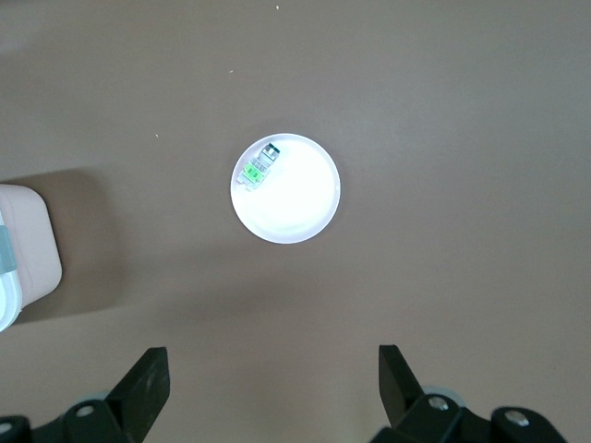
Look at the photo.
Question: Checking: how far is pixel 10,214 from my camera right now?
Answer: I'd say 51.5 cm.

Question: What's the depth to pixel 27,67?
Answer: Maybe 60.1 cm.

Question: Estimate the distance from the camera to pixel 490,288.
Answer: Roughly 63.0 cm.

Question: depth from camera for pixel 528,207
Answer: Depth: 61.4 cm.

Question: What's the camera depth reading for pixel 99,231?
Answer: Pixel 99,231 sits about 63.0 cm away.

Question: Give me the depth of pixel 288,273.
Answer: Estimated at 63.4 cm.

Question: How far does pixel 528,207 sit from pixel 545,107?
Answer: They're about 16.9 cm apart.

Question: Find the distance between pixel 545,107 and the camera.
Answer: 59.5 cm, roughly.

